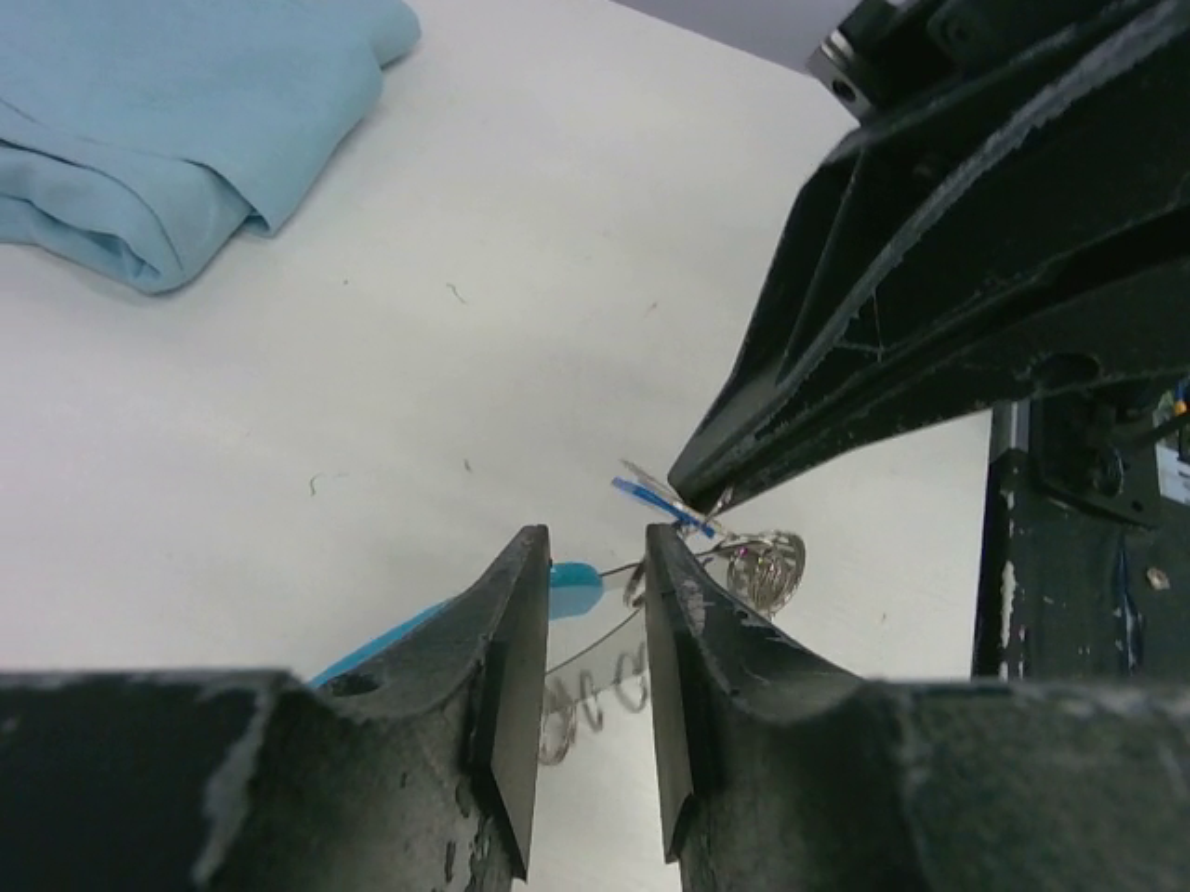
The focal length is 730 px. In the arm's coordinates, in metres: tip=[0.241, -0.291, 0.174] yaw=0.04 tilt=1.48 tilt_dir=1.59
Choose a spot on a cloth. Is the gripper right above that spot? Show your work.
Cloth: pixel (168, 121)
Spot straight below the gripper: (542, 729)
Offset right in the picture ≈ -0.208 m
Offset up in the picture ≈ 0.284 m
Picture right, in the arm's axes = (cos(yaw), sin(yaw)) = (cos(0.04), sin(0.04)) = (0.999, 0.040)
Picture up, in the arm's axes = (-sin(yaw), cos(yaw)) = (-0.040, 0.999)
Move = offset right × picture right + offset up × picture up = -0.208 × (0.999, 0.040) + 0.284 × (-0.040, 0.999) = (-0.219, 0.275) m
Target = tip + move = (0.241, -0.291) + (-0.219, 0.275) = (0.022, -0.016) m
Length of the move = √((-0.219)² + 0.275²) = 0.352 m
Lined up (within 0.02 m)? 0.352 ≥ 0.02, so no
